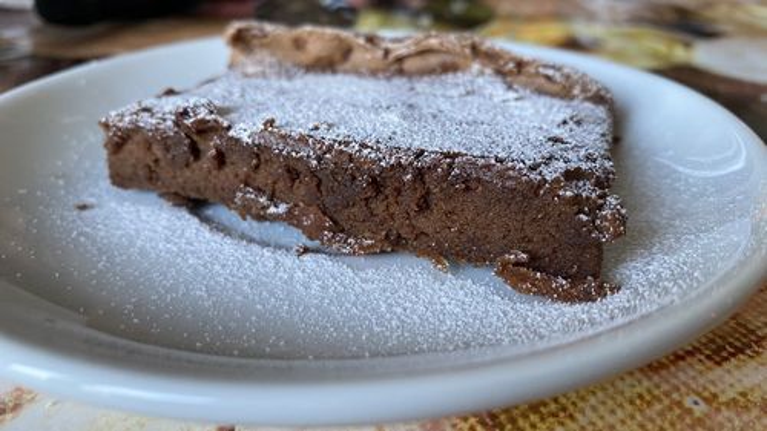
- camera-to-chocolate cake distance: 0.220 m.
